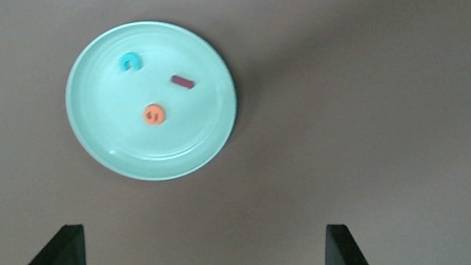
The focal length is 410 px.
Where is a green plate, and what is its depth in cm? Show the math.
Pixel: (122, 74)
Edge pixels: (66, 100), (236, 100)
Size in pixels = 236 − 66 = 170 px
Real size ≈ 19.7 cm
Distance = focal length × real size ÷ size in pixels = 410 × 19.7 ÷ 170 = 47.5 cm
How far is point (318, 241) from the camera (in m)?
0.569
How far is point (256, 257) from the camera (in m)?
0.571
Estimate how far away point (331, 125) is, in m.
0.525
